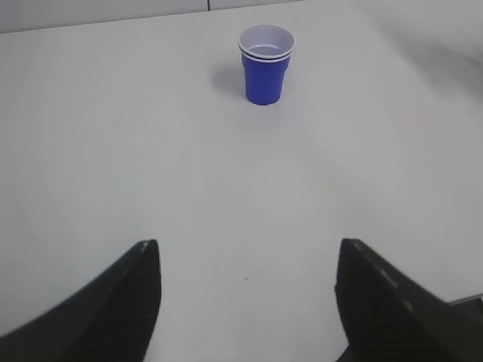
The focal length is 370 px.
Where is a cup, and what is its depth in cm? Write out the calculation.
Pixel: (266, 45)
Edge pixels: (266, 25), (266, 104)
Size in the image = 104 - 25 = 79 px
True size ≈ 10.5 cm
Distance from the camera = focal length × true size / size in the image = 370 × 10.5 / 79 = 49.2 cm
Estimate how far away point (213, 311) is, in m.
0.346
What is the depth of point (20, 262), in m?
0.374
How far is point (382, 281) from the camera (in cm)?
9.0
